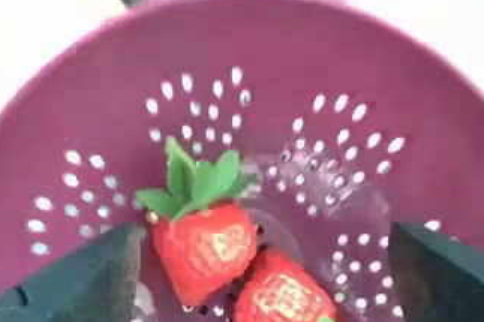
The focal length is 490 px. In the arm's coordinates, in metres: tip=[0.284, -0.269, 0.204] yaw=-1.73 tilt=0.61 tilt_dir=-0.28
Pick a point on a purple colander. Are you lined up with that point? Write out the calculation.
Purple colander: at (277, 77)
Spot straight below the gripper: (247, 260)
Gap right in the picture ≈ 0.008 m
Gap up in the picture ≈ 0.058 m
Picture right, in the arm's axes = (cos(yaw), sin(yaw)) = (cos(-1.73), sin(-1.73)) = (-0.159, -0.987)
Picture up, in the arm's axes = (-sin(yaw), cos(yaw)) = (0.987, -0.159)
Move = gap right × picture right + gap up × picture up = 0.008 × (-0.159, -0.987) + 0.058 × (0.987, -0.159) = (0.056, -0.017) m
New position = tip + move = (0.284, -0.269) + (0.056, -0.017) = (0.340, -0.286) m
Length of the move = √(0.056² + (-0.017)²) = 0.059 m
Lined up (within 0.02 m)? 0.059 ≥ 0.02, so no
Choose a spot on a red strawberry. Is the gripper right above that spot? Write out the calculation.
Red strawberry: at (204, 228)
Spot straight below the gripper: (247, 260)
Gap right in the picture ≈ -0.014 m
Gap up in the picture ≈ 0.010 m
Picture right, in the arm's axes = (cos(yaw), sin(yaw)) = (cos(-1.73), sin(-1.73)) = (-0.159, -0.987)
Picture up, in the arm's axes = (-sin(yaw), cos(yaw)) = (0.987, -0.159)
Move = gap right × picture right + gap up × picture up = -0.014 × (-0.159, -0.987) + 0.010 × (0.987, -0.159) = (0.012, 0.012) m
New position = tip + move = (0.284, -0.269) + (0.012, 0.012) = (0.296, -0.257) m
Length of the move = √(0.012² + 0.012²) = 0.017 m
Lined up (within 0.02 m)? 0.017 < 0.02, so yes
